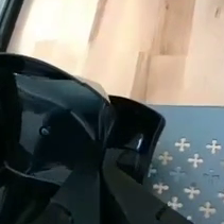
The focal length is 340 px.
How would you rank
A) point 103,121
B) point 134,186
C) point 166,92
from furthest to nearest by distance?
point 166,92 > point 103,121 > point 134,186

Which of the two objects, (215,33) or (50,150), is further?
(215,33)

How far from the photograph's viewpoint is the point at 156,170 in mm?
193

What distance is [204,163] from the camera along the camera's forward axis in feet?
0.608

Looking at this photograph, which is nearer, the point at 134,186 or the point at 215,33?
the point at 134,186

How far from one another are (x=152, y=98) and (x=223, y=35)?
100mm

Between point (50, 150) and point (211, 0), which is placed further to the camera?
point (211, 0)

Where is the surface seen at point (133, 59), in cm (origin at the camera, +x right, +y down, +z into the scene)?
(2.4, -6.2, 41.7)

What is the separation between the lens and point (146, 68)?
0.405 meters

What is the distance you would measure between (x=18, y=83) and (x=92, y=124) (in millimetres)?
34

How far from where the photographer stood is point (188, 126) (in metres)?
0.195

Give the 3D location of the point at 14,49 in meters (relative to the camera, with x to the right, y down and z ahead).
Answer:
(-0.146, -0.093, 0.501)

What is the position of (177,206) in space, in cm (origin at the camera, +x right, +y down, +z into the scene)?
(3.3, 4.9, 18.3)

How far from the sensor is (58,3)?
1.652 feet

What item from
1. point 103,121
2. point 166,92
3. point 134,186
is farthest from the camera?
point 166,92

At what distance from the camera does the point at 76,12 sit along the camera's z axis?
0.485 meters

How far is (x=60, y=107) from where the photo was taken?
0.132 meters

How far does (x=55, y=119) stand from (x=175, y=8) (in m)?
0.332

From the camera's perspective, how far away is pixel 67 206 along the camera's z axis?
0.073 m

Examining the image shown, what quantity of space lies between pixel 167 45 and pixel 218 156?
24.4 centimetres

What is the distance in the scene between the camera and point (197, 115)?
0.195 metres

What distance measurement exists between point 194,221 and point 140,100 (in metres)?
0.224

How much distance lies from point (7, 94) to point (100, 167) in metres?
0.056
